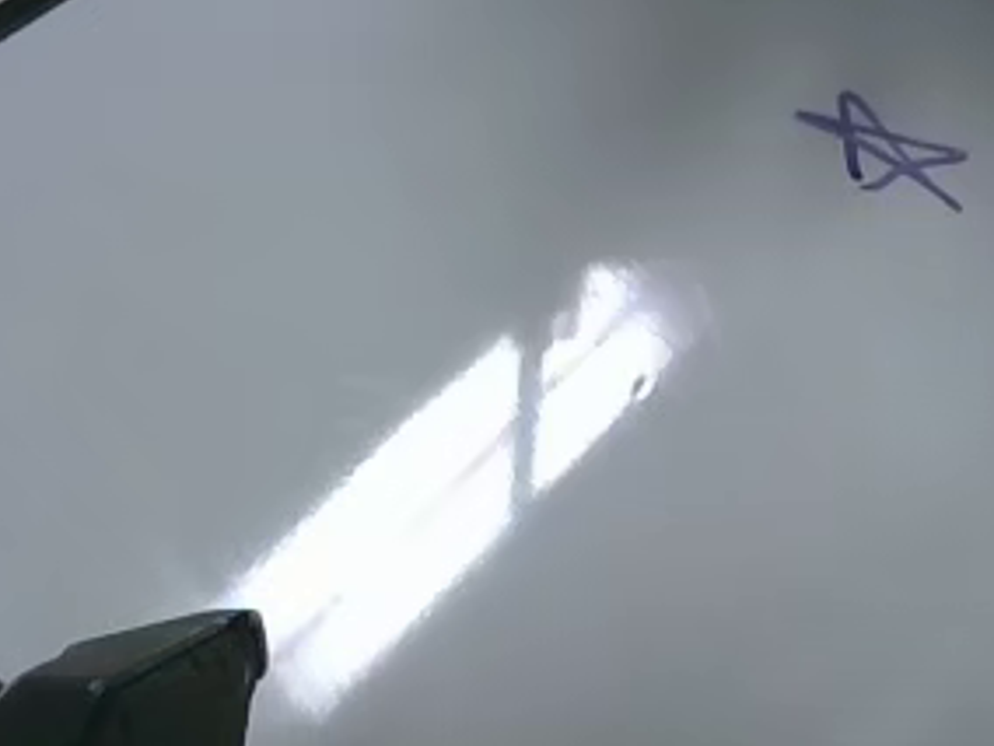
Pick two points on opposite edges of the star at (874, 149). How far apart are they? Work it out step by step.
Actual size ≈ 2.6 cm
Edge pixels: (805, 111), (943, 187)
Size in the image = sqrt((943 - 805)^2 + (187 - 111)^2) = 158 px
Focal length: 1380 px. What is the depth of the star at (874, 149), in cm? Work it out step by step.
Depth = focal length * actual size / size in the image = 1380 * 2.6 / 158 = 22.7 cm
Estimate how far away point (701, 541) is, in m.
0.191
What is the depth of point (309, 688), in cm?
16.7
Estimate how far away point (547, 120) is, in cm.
20.5
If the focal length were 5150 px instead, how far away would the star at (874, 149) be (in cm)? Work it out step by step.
Depth = focal length * actual size / size in the image = 5150 * 2.6 / 158 = 84.7 cm
